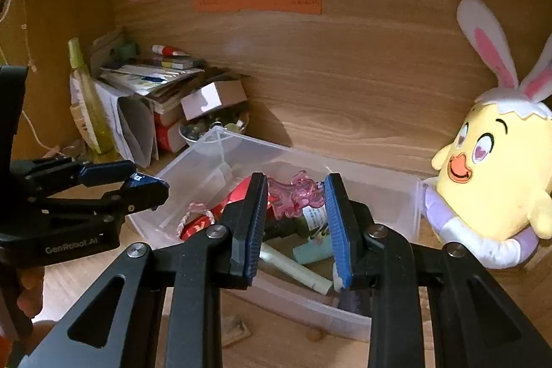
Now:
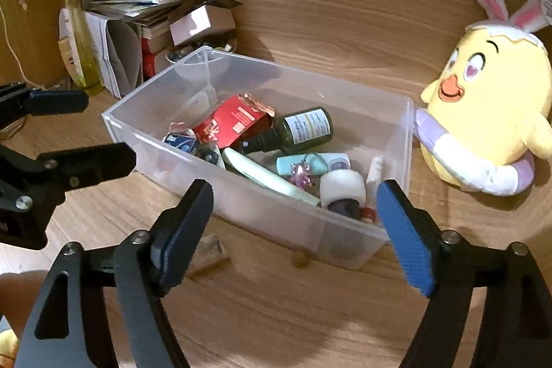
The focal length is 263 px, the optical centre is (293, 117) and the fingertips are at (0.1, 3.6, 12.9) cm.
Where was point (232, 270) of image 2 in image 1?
[253, 344]
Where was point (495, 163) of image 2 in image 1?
[498, 240]
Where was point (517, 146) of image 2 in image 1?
[521, 221]
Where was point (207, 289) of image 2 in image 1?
[231, 359]
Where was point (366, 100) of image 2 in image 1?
[377, 176]
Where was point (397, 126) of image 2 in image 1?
[406, 202]
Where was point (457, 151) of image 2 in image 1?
[463, 234]
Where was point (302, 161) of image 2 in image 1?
[317, 245]
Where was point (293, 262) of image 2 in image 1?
[308, 337]
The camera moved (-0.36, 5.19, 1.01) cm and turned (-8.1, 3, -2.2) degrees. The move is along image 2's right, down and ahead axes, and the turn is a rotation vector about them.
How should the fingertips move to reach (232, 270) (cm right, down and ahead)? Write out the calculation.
In image 1: (253, 344)
Lens distortion: too large to triangulate
Estimated depth ≈ 17.8 cm
Right of the camera ≈ -4.8 cm
Down from the camera ≈ 12.1 cm
From the fingertips = (right, down, depth) - fingertips = (-4.8, 12.1, 17.8) - (0.1, 3.6, 12.9) = (-4.9, 8.5, 4.9) cm
Is that point where the fingertips would close? no
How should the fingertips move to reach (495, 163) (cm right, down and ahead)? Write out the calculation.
In image 1: (498, 240)
Lens distortion: too large to triangulate
Estimated depth ≈ 17.7 cm
Right of the camera ≈ 17.6 cm
Down from the camera ≈ 4.0 cm
From the fingertips = (right, down, depth) - fingertips = (17.6, 4.0, 17.7) - (0.1, 3.6, 12.9) = (17.5, 0.4, 4.8) cm
Is that point where the fingertips would close? no
